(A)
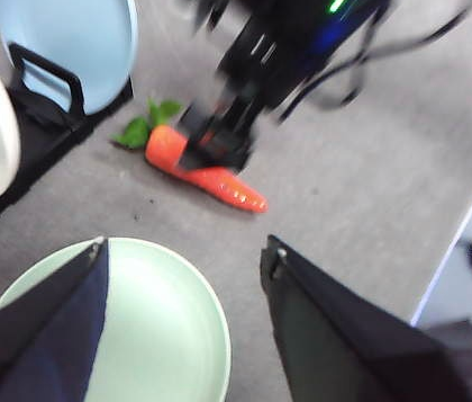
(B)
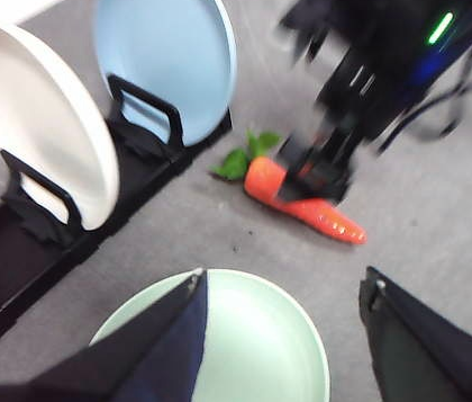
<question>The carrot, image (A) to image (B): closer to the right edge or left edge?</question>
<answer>right edge</answer>
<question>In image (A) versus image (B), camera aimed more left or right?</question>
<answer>right</answer>
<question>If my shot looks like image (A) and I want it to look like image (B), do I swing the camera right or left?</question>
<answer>left</answer>
